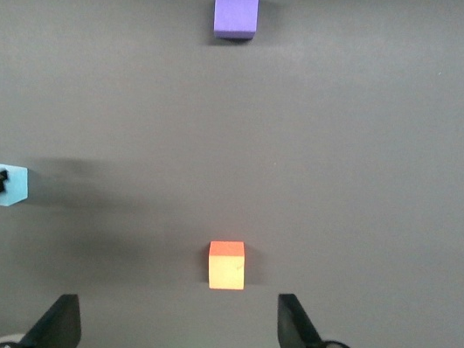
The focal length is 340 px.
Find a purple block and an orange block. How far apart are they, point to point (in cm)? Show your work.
Purple block: pixel (237, 10), depth ≈ 48.1 cm
Orange block: pixel (225, 263), depth ≈ 57.4 cm
Difference in the image plane ≈ 38.3 cm
Depth difference = 57.4 - 48.1 = 9.3 cm
Total distance = sqrt(difference in the image plane^2 + depth difference^2) = sqrt(38.3^2 + 9.3^2) = 39.4 cm
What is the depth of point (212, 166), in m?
0.597
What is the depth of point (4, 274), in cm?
69.4
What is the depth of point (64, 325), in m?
0.135
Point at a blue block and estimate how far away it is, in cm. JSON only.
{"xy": [8, 185], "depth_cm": 58.6}
